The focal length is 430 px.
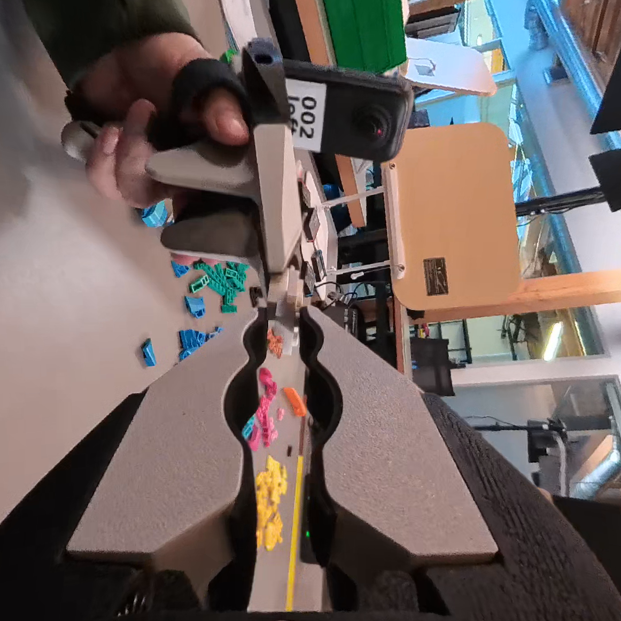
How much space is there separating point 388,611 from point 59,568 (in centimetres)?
4.7

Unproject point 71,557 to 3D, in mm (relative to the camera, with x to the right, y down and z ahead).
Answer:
(-36, 37, 58)

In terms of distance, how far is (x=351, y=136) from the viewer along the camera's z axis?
0.903ft

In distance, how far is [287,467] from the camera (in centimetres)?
58.6

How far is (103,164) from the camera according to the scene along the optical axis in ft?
0.689

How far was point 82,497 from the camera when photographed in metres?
0.068

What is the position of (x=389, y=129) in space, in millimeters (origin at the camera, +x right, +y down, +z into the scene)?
(44, -104, 269)

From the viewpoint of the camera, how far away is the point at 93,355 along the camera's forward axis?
10.52 inches

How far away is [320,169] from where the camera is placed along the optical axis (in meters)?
1.060

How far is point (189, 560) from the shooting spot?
62 millimetres

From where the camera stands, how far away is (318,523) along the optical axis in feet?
0.237

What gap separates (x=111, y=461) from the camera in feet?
0.246

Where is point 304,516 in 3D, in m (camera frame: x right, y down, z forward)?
(-0.013, 0.321, 0.632)
